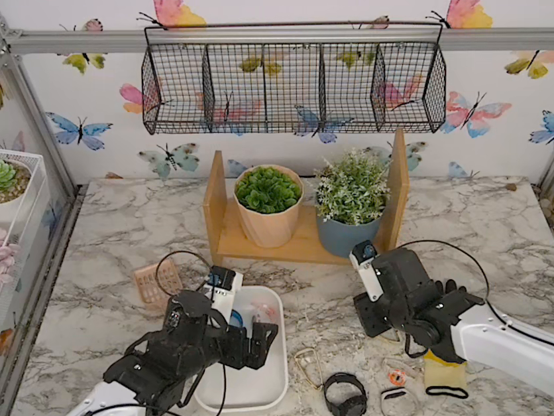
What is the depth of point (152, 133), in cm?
96.0
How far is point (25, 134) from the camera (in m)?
1.08
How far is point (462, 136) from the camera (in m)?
1.17
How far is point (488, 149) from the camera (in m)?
1.17
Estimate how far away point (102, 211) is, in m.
1.19
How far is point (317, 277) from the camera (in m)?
1.06
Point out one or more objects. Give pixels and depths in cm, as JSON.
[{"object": "white translucent watch", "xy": [397, 403], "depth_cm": 89.2}, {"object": "black watch", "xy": [344, 393], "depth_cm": 90.6}, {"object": "pink pot green plant", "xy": [268, 197], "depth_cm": 94.6}]
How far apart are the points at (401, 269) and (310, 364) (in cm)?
33.9
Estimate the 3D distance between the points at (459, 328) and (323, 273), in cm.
48.1
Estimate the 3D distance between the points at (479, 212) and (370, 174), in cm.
41.0
